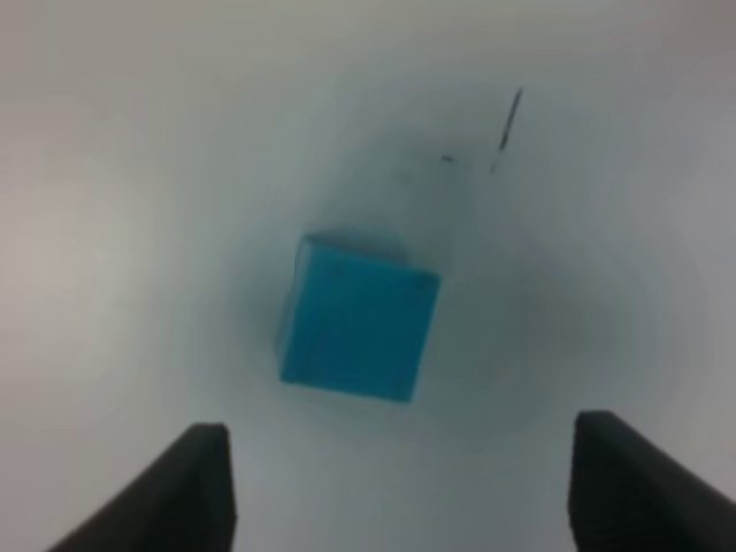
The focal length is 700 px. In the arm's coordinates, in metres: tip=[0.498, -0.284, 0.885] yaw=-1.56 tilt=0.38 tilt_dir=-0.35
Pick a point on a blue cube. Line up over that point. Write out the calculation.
Blue cube: at (359, 319)
Going straight down, the gripper lands at: (331, 373)
Error right in the picture ≈ 0.008 m
Error up in the picture ≈ 0.015 m
Picture right, in the arm's axes = (cos(yaw), sin(yaw)) = (cos(-1.56), sin(-1.56)) = (0.011, -1.000)
Picture up, in the arm's axes = (-sin(yaw), cos(yaw)) = (1.000, 0.011)
Move = error right × picture right + error up × picture up = 0.008 × (0.011, -1.000) + 0.015 × (1.000, 0.011) = (0.015, -0.008) m
Target = tip + move = (0.498, -0.284) + (0.015, -0.008) = (0.513, -0.292) m
Distance to move = √(0.015² + (-0.008)²) = 0.017 m
Lined up before moving (within 0.02 m)? 0.017 < 0.02, so yes
